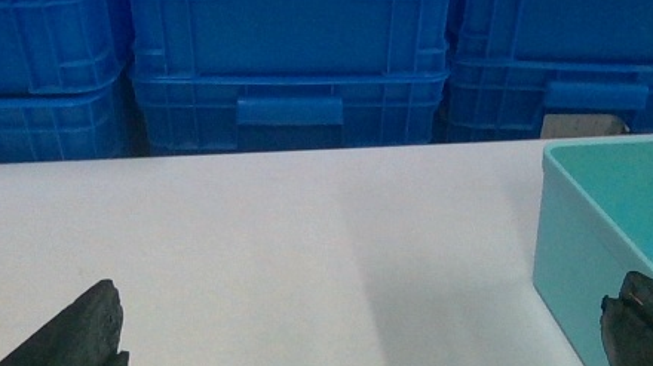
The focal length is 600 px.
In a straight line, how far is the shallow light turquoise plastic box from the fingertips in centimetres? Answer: approximately 24.2 centimetres
